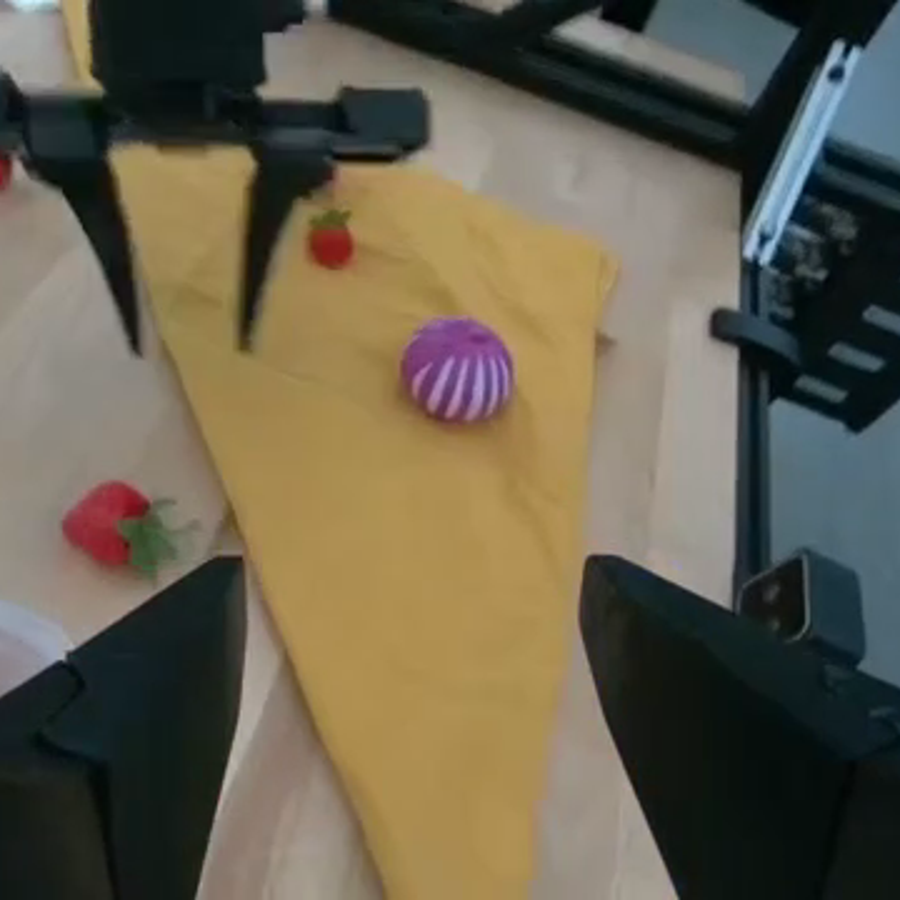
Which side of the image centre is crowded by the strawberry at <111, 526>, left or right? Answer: left
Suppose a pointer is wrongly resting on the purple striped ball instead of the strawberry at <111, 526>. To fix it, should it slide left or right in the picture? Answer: left
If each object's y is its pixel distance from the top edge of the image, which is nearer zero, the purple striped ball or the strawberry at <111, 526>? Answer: the purple striped ball
